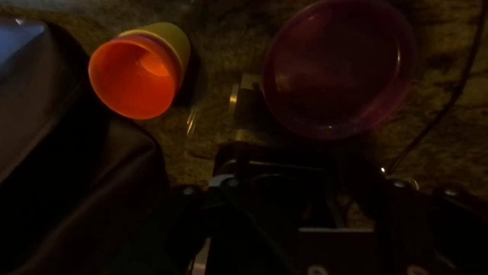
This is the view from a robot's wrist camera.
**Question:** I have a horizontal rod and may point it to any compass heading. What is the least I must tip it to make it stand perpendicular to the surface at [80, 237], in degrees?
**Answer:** 21 degrees

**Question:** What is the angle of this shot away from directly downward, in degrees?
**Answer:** 35 degrees

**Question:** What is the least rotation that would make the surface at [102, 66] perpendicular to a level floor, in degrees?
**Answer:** 18 degrees

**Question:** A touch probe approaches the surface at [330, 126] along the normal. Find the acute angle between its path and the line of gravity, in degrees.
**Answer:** 33 degrees

